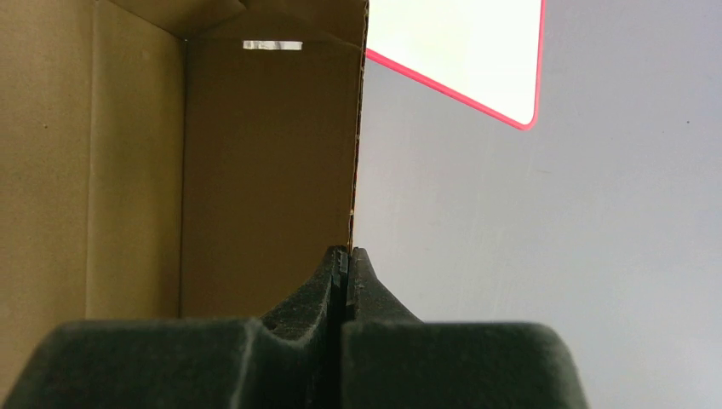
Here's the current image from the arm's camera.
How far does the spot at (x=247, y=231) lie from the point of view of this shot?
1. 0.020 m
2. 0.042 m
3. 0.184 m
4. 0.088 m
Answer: 3. 0.184 m
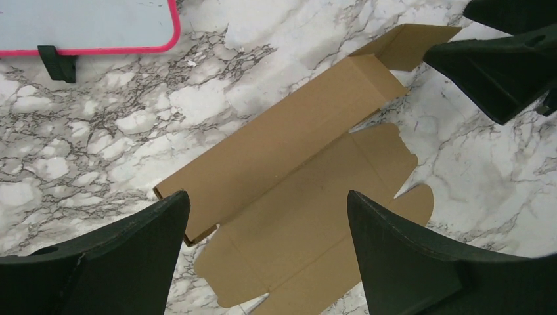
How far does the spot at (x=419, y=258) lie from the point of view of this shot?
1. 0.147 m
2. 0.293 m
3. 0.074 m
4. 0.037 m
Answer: 3. 0.074 m
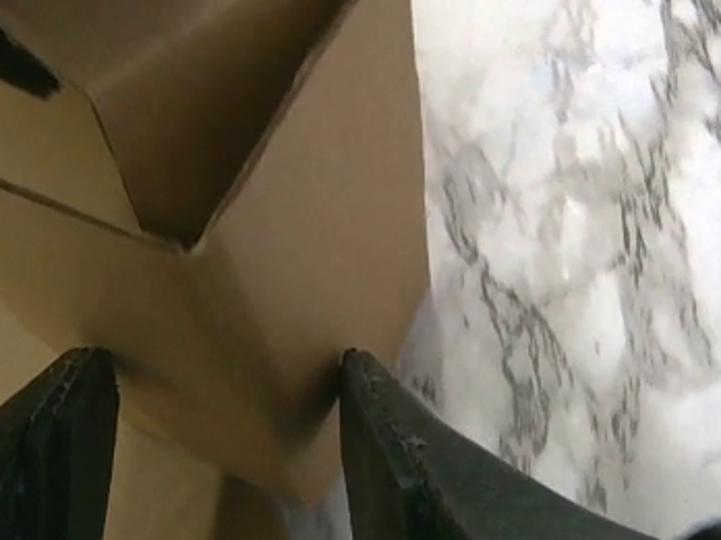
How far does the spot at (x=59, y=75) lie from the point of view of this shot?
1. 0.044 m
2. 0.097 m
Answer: 2. 0.097 m
